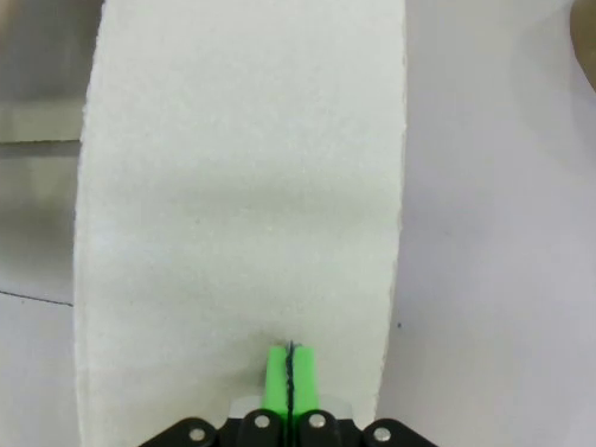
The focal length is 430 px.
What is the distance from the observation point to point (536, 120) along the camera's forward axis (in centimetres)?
23.5

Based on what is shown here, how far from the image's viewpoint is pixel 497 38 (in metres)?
0.234

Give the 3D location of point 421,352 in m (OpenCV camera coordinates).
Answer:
(0.073, 0.074, 0.232)

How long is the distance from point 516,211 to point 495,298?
0.175 ft

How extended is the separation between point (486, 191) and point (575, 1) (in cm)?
17.4

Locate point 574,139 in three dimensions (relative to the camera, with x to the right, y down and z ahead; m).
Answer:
(0.183, -0.059, 0.236)

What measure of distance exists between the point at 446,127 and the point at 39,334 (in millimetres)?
277

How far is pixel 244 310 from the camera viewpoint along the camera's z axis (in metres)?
0.139

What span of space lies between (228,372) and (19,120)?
0.211m

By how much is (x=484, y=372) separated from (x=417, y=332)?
0.055 m

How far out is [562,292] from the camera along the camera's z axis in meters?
0.235

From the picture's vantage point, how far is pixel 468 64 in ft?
0.766

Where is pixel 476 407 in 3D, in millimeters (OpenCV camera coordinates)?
(115, 113, 233)

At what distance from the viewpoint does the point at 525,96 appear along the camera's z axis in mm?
235

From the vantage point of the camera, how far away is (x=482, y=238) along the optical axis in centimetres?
23.3

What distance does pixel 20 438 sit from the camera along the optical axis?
0.221 metres

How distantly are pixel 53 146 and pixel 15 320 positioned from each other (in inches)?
4.49

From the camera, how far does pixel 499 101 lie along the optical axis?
0.234 metres
